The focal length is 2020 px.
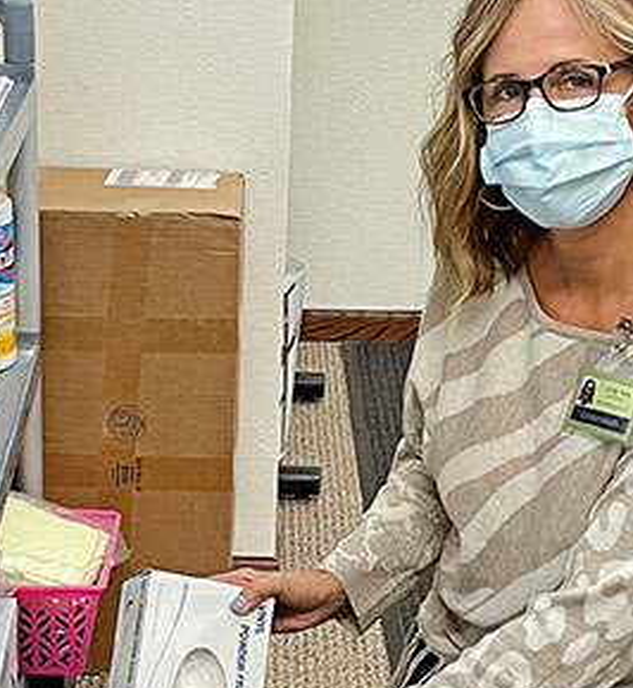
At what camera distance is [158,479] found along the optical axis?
2.67 m

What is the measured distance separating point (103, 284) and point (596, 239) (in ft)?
3.02

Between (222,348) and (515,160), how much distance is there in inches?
36.4

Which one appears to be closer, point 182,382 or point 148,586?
point 148,586

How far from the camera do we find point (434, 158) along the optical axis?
1878 mm

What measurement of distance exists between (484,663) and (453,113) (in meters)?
0.49

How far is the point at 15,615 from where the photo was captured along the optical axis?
89.4 inches

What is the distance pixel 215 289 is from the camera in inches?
102

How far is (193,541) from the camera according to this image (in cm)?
270

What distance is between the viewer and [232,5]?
2.73m

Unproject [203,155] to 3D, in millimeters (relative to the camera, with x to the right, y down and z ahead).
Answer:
(-154, -255, 2786)

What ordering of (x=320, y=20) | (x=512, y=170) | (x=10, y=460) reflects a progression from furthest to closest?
1. (x=320, y=20)
2. (x=10, y=460)
3. (x=512, y=170)

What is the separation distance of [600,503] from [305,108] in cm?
232

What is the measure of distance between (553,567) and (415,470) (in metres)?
0.22

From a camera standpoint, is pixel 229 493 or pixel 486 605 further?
pixel 229 493

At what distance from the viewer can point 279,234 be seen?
2794 millimetres

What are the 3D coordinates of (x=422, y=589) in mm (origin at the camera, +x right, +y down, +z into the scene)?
(155, 357, 2929)

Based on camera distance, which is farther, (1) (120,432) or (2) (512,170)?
(1) (120,432)

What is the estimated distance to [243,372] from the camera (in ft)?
9.34

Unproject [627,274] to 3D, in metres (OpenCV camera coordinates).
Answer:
(0.28, -0.06, 1.81)

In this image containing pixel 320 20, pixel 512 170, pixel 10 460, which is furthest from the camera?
pixel 320 20

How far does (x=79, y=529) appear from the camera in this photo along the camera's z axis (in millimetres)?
2502

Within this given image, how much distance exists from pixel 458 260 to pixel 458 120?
0.14m
